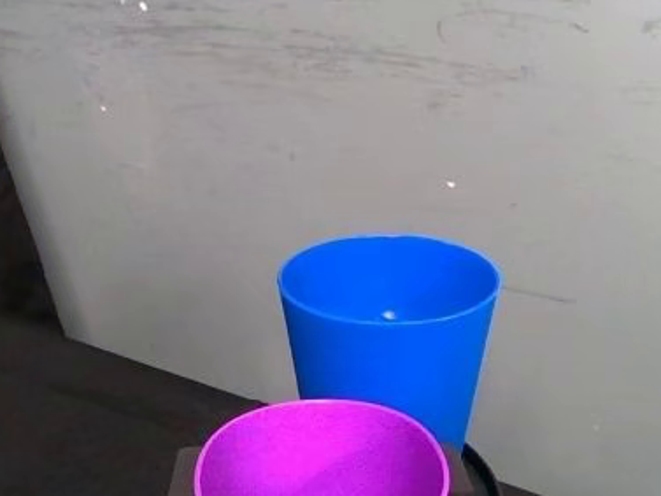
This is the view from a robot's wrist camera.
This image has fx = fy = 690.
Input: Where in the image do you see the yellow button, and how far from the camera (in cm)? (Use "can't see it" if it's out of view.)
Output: can't see it
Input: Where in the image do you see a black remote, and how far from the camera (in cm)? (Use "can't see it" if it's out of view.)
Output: can't see it
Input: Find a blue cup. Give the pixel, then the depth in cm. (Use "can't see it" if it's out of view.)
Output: 390,333, 19.1 cm
